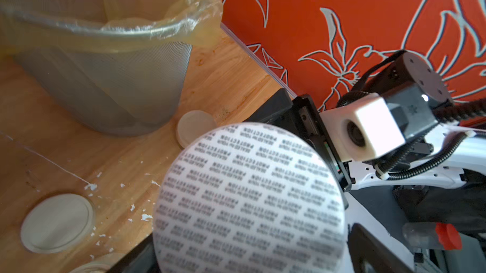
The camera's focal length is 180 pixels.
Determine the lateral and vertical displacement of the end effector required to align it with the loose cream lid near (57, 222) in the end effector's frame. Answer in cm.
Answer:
31.6 cm to the left, 16.0 cm down.
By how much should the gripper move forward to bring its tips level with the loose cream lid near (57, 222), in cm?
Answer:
Roughly 13.0 cm.
